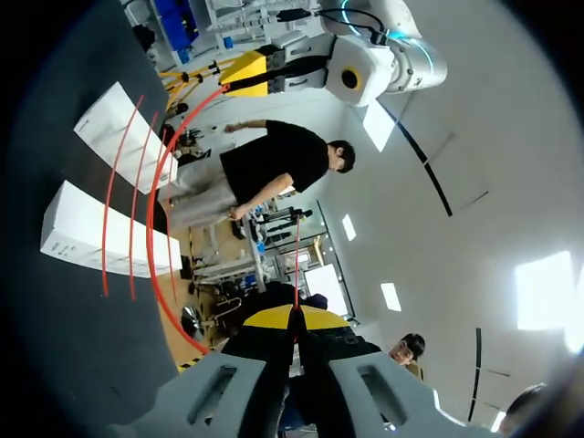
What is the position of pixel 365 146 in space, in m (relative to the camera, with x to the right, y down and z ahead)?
(1.129, -1.263, 2.846)

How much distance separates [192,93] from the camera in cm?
179.4

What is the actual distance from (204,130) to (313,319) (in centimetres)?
319.2

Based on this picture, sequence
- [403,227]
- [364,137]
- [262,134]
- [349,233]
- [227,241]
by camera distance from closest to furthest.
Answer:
[403,227]
[364,137]
[262,134]
[227,241]
[349,233]

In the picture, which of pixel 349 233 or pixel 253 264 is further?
pixel 349 233

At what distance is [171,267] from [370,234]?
3733 millimetres

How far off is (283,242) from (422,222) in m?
4.231

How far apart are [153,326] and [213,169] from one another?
998mm

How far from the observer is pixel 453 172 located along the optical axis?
128.7cm

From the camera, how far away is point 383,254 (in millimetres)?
3237

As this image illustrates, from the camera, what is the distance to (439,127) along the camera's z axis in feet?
4.070

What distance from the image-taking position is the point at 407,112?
1581mm

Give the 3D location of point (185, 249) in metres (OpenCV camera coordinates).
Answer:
(-1.186, 0.280, 1.801)

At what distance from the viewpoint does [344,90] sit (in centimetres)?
17.9

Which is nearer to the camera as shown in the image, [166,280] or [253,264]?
[166,280]

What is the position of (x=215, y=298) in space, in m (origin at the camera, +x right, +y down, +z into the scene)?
(-1.012, 0.944, 2.126)

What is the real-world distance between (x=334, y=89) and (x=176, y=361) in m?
1.731

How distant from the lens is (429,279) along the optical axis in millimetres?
1996

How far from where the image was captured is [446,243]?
1600mm

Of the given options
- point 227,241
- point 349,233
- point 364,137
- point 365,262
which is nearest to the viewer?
point 364,137

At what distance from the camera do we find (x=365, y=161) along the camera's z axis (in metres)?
3.023

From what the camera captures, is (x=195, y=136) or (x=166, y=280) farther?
(x=195, y=136)

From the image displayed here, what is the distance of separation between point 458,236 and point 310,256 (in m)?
4.631
